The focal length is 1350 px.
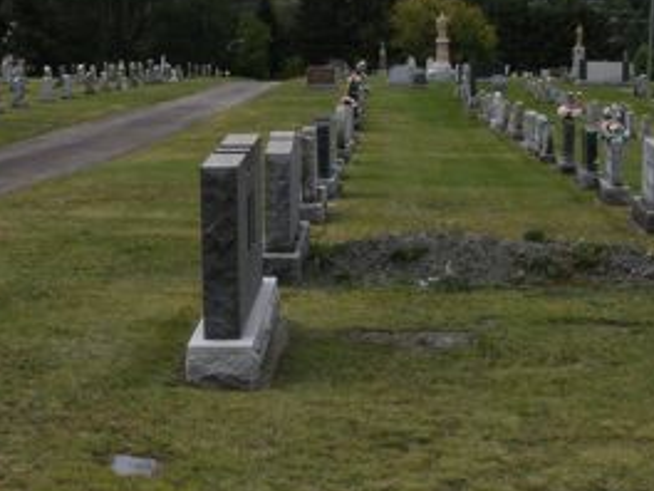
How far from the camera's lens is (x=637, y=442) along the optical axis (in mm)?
8316

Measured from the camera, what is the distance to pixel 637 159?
97.8ft

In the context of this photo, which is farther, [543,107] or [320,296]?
[543,107]

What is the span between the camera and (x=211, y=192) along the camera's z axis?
9676 mm

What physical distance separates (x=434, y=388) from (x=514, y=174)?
57.4 ft

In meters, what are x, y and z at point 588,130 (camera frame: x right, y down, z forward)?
(4.62, -2.07, 24.54)

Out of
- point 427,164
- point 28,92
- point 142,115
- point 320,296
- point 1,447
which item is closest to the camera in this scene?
point 1,447

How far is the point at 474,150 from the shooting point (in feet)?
108

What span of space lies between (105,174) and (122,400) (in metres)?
16.1

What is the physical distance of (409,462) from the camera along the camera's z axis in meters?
7.77

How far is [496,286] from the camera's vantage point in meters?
13.5

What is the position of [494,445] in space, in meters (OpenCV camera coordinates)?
(0.96, 1.15, 8.15)

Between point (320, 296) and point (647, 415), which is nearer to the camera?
point (647, 415)

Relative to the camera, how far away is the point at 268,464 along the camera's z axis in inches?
302

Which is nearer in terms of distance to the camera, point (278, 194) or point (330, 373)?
point (330, 373)

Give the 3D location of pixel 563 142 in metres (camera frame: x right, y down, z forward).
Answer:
(4.62, -2.04, 27.08)

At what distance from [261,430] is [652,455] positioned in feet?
7.40

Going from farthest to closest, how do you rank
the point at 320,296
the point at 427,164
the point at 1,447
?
the point at 427,164 → the point at 320,296 → the point at 1,447

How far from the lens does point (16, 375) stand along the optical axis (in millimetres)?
9386

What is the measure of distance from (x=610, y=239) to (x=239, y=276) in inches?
357

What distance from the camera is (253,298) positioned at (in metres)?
10.5

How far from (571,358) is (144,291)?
4336 millimetres

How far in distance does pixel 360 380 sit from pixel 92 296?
12.4 ft
